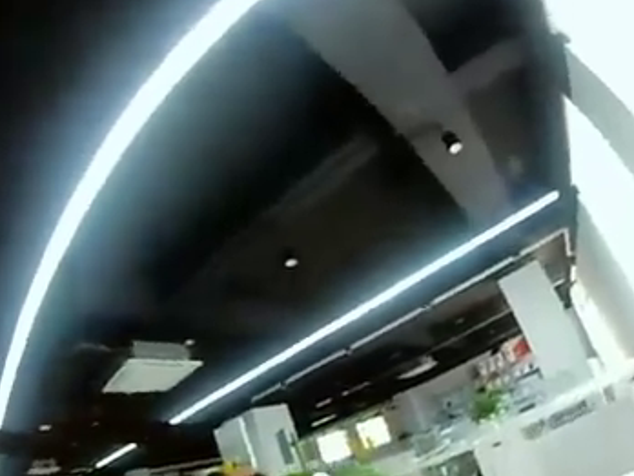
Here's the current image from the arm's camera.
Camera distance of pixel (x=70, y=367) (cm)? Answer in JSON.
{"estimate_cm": 328.1}
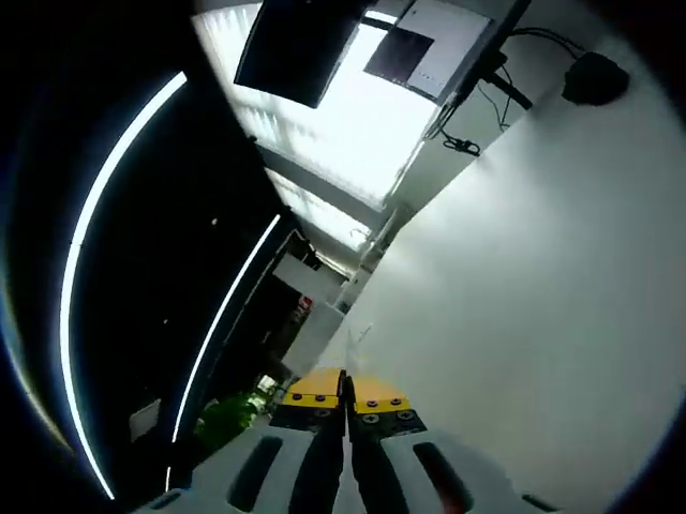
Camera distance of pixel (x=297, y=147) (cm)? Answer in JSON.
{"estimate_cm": 190.4}
